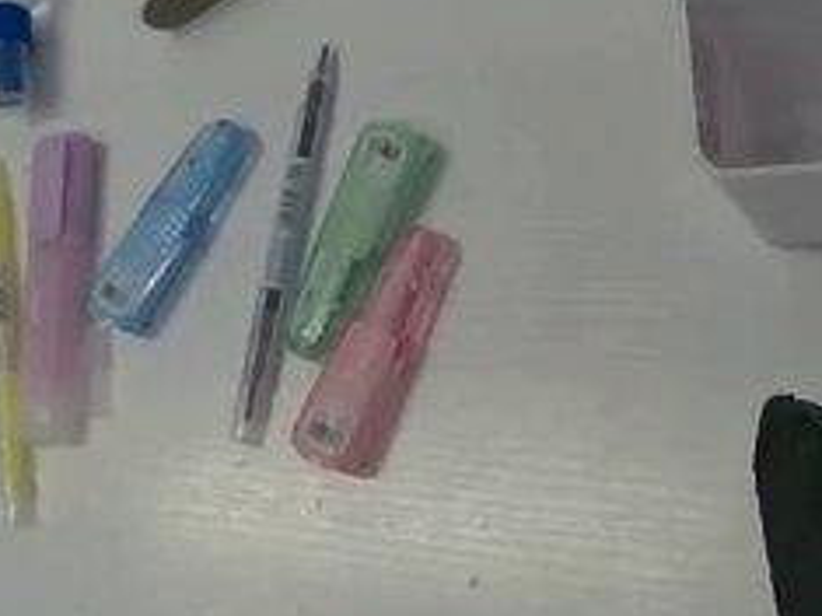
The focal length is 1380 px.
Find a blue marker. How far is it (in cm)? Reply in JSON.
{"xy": [138, 288], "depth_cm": 48.6}
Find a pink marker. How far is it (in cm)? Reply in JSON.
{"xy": [348, 421], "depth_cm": 44.1}
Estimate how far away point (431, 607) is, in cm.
42.9
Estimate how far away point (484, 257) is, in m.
0.453
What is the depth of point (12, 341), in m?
0.511
